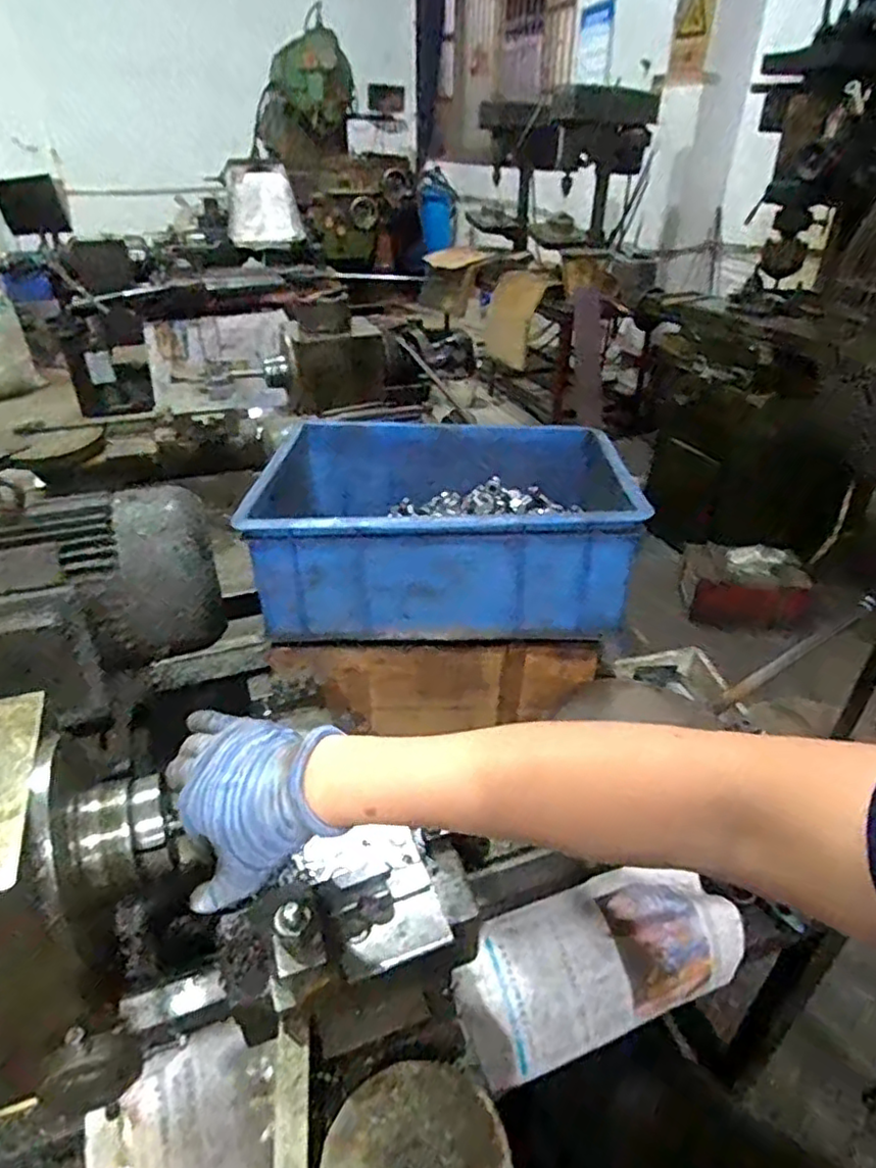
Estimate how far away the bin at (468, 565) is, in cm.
77.8
